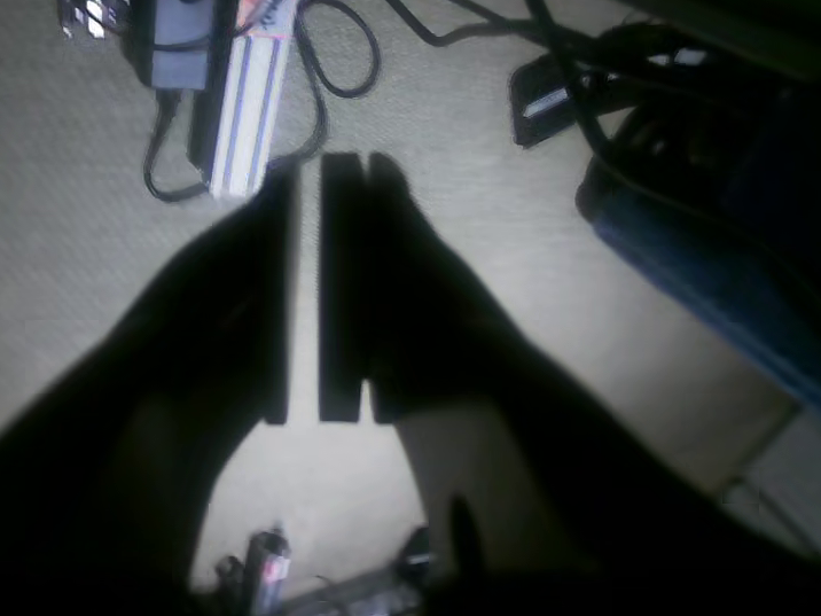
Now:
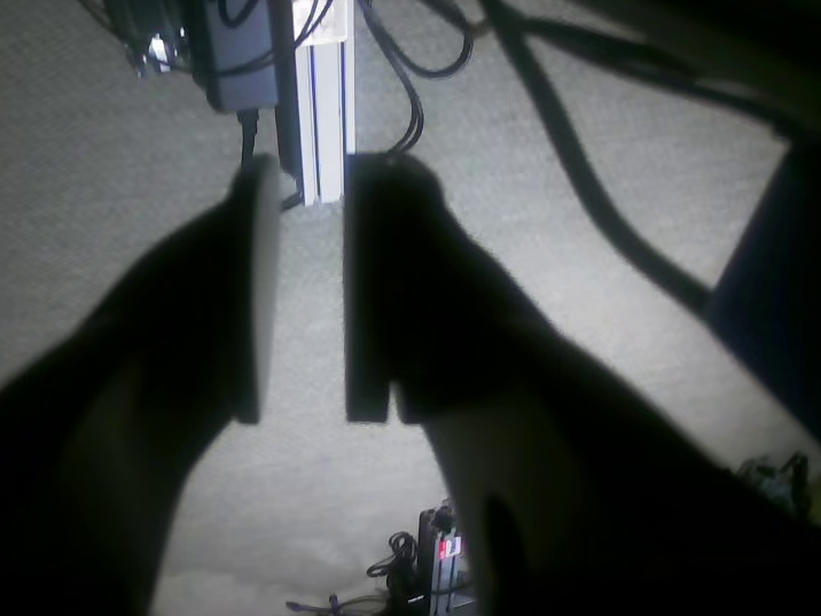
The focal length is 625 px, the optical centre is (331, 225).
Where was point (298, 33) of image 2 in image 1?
[240, 26]
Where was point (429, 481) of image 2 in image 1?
[266, 498]
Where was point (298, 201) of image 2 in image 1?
[200, 191]
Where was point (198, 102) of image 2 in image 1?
[122, 74]
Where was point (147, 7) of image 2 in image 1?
out of view
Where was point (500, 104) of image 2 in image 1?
[389, 132]
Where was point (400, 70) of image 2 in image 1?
[314, 83]
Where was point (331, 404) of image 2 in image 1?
hidden
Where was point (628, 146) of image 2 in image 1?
[485, 188]
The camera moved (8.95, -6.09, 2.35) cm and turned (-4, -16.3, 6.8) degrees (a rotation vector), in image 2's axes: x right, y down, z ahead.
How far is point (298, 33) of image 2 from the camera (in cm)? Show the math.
Match in image 1: (240, 26)
Lens distortion: small
Corrected for the turn = (240, 26) rotated by (4, 16.3, -6.8) degrees = (392, -20)
Disparity in x = 392 - 298 = 94 px
Pixels from centre = 392 - 331 = 61 px
Depth = (focal length × move right - pixels from centre × move ahead) / disparity = (625 × 8.95 - 61 × 2.35) / 94 = (5593.75 - 143.35) / 94 = 5450.4 / 94 = 58.0 cm
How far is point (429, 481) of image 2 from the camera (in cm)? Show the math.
Match in image 1: (266, 498)
Lens distortion: small
Corrected for the turn = (266, 498) rotated by (4, 16.3, -6.8) degrees = (475, 447)
Disparity in x = 475 - 429 = 46 px
Pixels from centre = 475 - 331 = 144 px
Depth = (focal length × move right - pixels from centre × move ahead) / disparity = (625 × 8.95 - 144 × 2.35) / 46 = (5593.75 - 338.4) / 46 = 5255.35 / 46 = 114.2 cm
